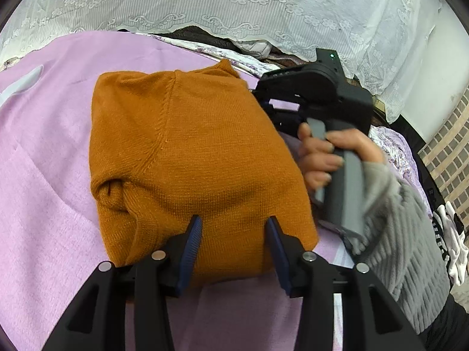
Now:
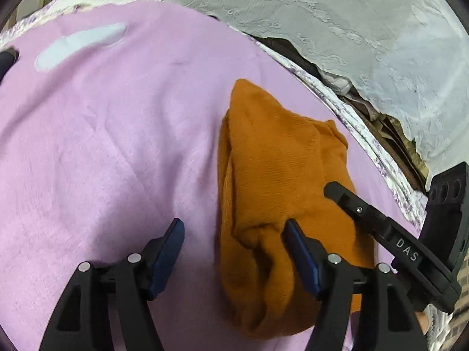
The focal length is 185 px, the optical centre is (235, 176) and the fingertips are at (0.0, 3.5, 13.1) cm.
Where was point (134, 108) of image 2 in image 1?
[38, 124]
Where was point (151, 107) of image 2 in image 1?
[49, 119]
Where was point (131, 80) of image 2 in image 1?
[40, 108]
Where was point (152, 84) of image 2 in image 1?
[53, 105]
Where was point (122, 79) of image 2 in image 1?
[35, 110]
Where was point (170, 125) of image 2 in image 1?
[65, 128]
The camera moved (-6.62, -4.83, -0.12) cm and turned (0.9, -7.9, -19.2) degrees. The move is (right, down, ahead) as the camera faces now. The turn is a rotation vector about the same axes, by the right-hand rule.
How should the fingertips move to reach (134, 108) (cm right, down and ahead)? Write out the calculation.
Match in image 1: (38, 124)
Lens distortion: too large to triangulate
Depth by eye ≈ 11.3 cm
Right of the camera ≈ -7.2 cm
Down from the camera ≈ -4.9 cm
Offset = (right, down, depth) - fingertips = (-7.2, -4.9, 11.3) - (0.0, 3.5, 13.1) = (-7.2, -8.4, -1.8) cm
Between the fingers? no
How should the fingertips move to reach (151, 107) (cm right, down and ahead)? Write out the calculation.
Match in image 1: (49, 119)
Lens distortion: too large to triangulate
Depth by eye ≈ 12.1 cm
Right of the camera ≈ -6.2 cm
Down from the camera ≈ -5.1 cm
Offset = (right, down, depth) - fingertips = (-6.2, -5.1, 12.1) - (0.0, 3.5, 13.1) = (-6.2, -8.6, -1.0) cm
Between the fingers? no
